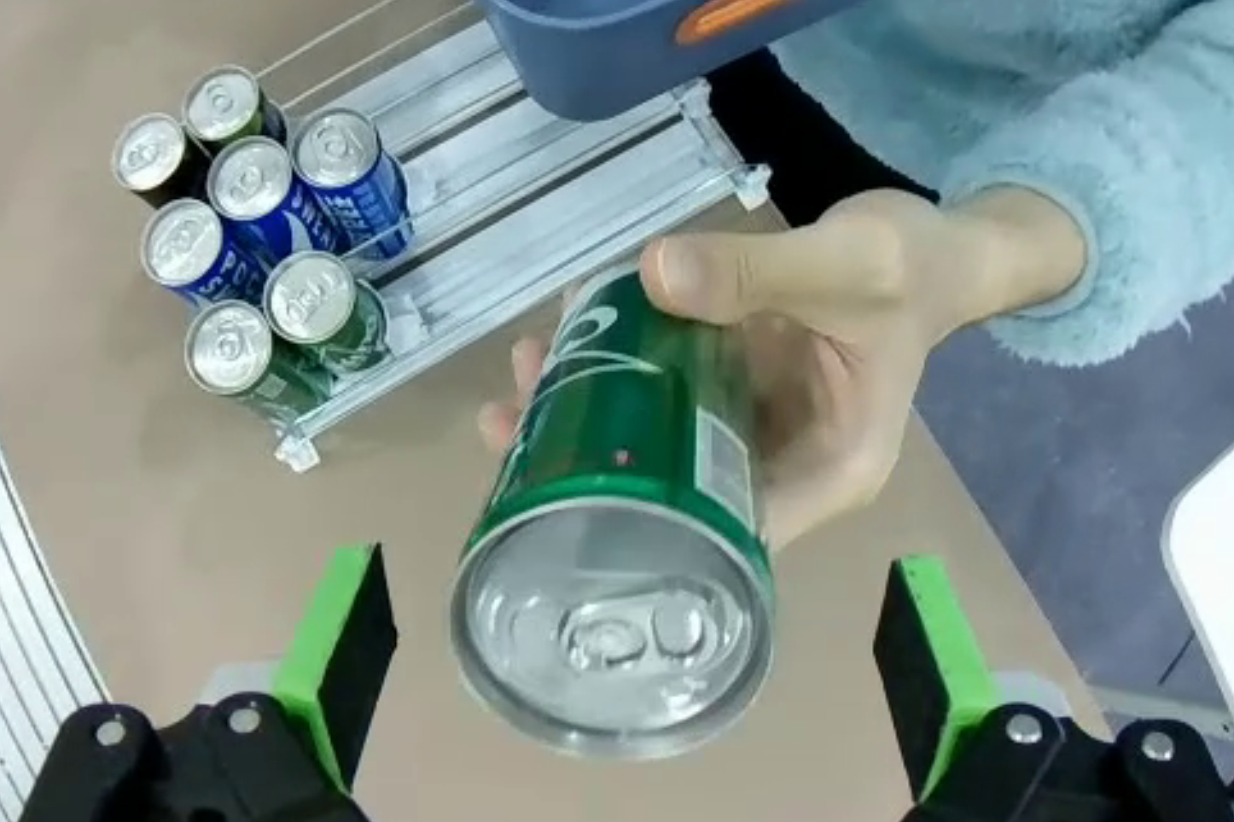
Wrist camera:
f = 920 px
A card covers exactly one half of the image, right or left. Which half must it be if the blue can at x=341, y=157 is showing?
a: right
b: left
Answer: a: right
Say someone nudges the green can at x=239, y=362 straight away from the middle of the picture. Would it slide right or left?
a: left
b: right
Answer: a: left
